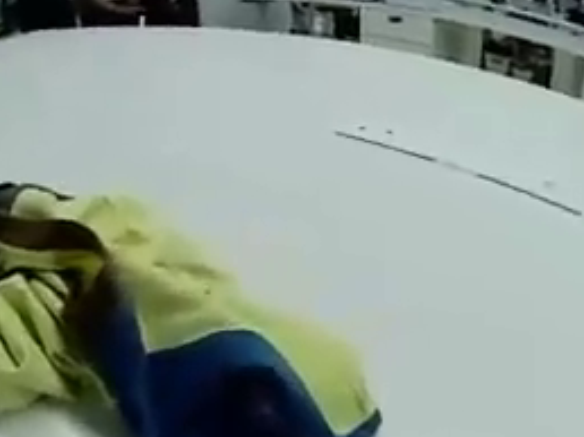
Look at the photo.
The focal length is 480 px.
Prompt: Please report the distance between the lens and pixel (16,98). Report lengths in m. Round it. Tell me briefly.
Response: It's roughly 0.69 m from the lens.

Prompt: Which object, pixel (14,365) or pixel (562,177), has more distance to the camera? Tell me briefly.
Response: Pixel (562,177), I'd say.

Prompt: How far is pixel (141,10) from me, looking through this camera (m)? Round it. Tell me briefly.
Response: It's roughly 2.42 m from the lens.

